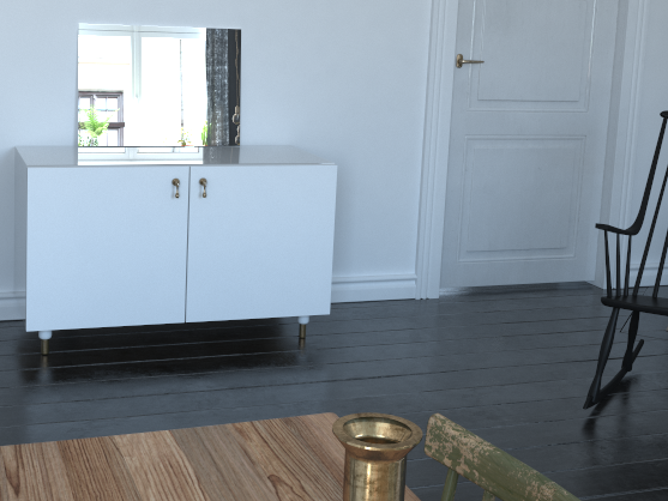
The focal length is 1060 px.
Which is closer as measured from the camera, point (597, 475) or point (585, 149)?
point (597, 475)

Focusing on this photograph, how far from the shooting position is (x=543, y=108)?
5186 mm

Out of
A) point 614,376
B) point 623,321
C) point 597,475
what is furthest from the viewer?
point 623,321

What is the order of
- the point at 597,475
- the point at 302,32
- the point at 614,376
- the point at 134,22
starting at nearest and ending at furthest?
the point at 597,475
the point at 614,376
the point at 134,22
the point at 302,32

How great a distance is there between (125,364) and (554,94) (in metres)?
2.53

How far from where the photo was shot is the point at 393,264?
16.4ft

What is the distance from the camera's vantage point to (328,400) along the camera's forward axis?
3.71 metres

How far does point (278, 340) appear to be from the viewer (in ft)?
14.2

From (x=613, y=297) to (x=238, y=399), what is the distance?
1352mm

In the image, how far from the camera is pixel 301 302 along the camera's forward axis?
4.25 metres

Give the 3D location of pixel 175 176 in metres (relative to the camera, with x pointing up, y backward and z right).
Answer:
(0.28, -3.94, -0.60)

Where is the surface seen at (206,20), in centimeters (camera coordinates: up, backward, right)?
(98, -441, -54)

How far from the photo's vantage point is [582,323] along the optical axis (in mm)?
4830

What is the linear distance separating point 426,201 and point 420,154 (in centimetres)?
23

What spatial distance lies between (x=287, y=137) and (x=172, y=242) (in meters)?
0.91

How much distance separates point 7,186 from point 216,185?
93 centimetres

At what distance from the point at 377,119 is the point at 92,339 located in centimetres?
162

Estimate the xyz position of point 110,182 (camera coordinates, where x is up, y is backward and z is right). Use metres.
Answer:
(0.25, -3.86, -0.82)

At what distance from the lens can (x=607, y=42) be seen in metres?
5.22

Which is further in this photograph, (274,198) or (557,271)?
(557,271)

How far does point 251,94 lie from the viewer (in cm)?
456

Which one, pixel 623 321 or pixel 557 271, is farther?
pixel 557 271

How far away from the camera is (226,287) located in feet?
13.5
